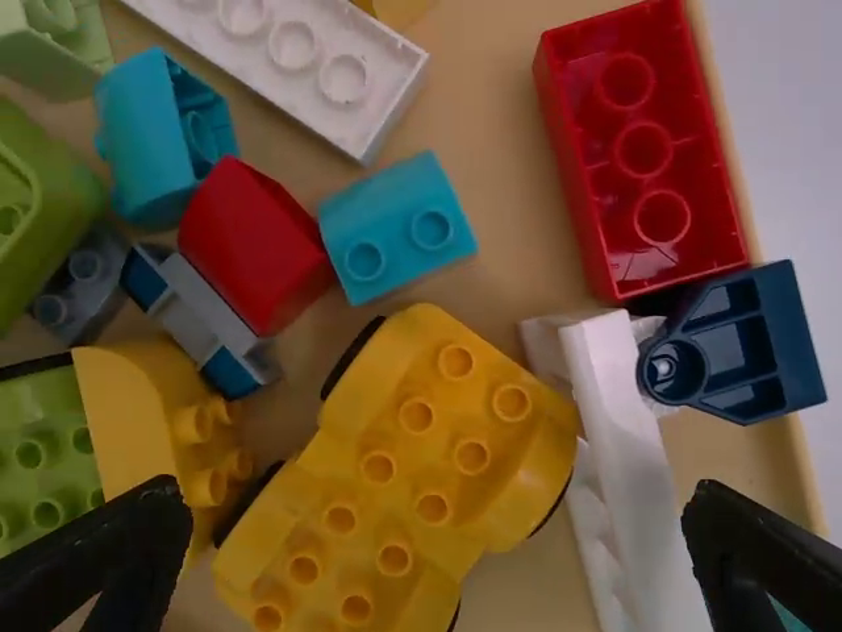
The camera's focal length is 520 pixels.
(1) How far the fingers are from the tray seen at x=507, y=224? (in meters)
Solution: 0.081
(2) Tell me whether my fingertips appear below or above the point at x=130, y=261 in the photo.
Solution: Below.
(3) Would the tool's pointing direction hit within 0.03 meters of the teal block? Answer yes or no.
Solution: No.
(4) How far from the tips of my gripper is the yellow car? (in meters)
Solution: 0.032
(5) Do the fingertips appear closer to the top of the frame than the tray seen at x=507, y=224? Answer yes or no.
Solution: No.
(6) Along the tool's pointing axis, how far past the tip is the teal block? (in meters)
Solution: 0.044
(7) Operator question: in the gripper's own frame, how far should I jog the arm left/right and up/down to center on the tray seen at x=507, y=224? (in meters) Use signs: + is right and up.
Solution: [0.020, 0.034]
